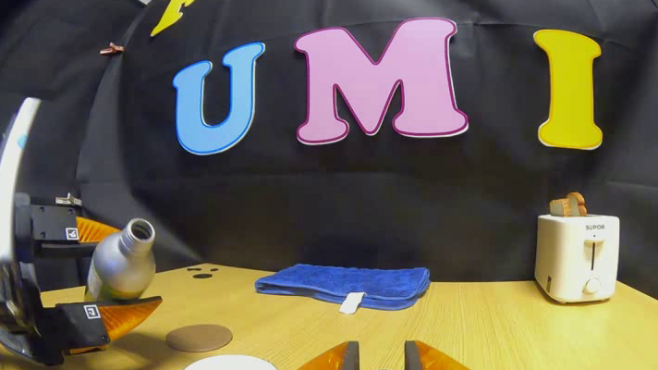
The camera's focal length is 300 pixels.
point x=191, y=32 behind point x=614, y=193 (depth): 14.4 inches.
true distance point x=614, y=193 to point x=191, y=32: 51.1 inches.
point x=379, y=172 distance from viewpoint: 24.9 inches.
point x=345, y=140 z-depth: 25.6 inches.
